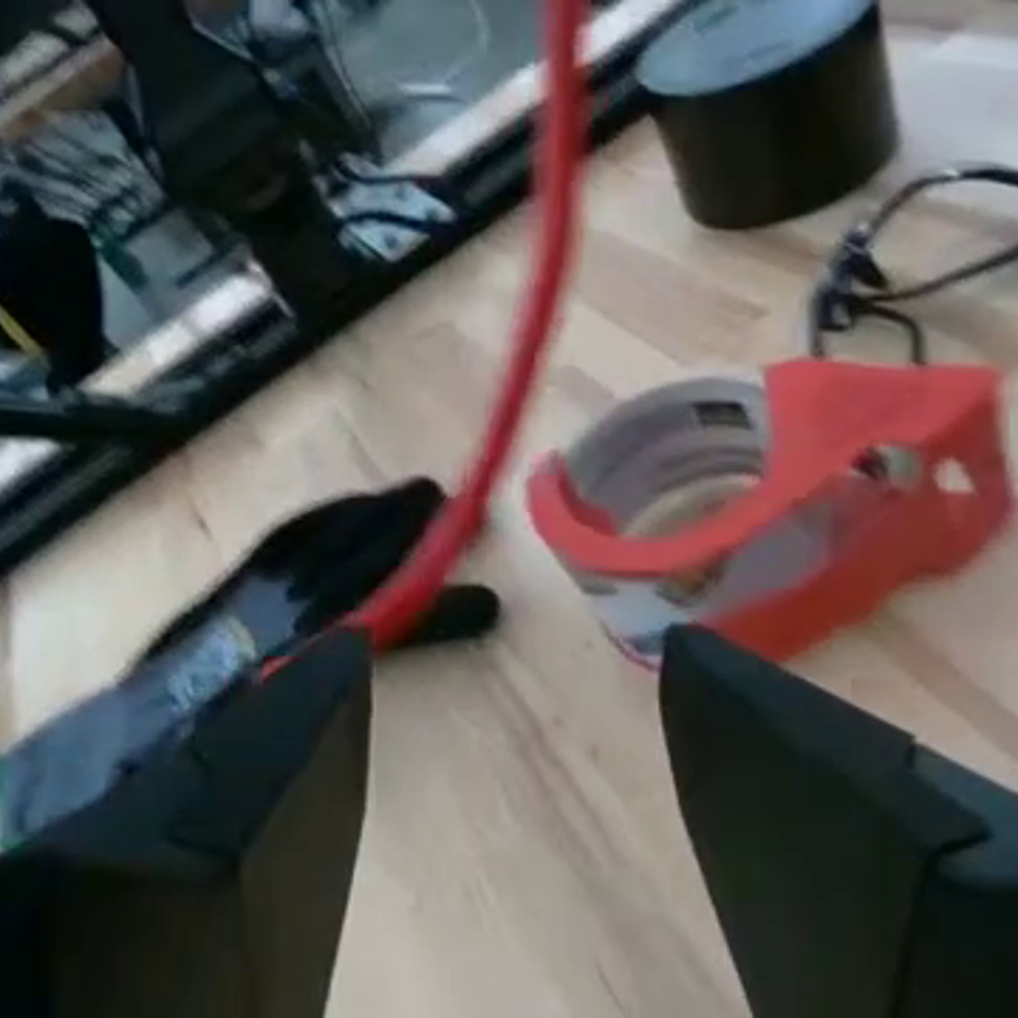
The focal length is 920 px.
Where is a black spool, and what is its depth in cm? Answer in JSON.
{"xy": [767, 69], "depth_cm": 38.2}
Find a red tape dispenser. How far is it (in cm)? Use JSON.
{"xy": [747, 507], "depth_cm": 25.1}
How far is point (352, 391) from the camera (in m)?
0.51
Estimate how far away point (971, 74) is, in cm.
43.7
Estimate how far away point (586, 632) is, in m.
0.32
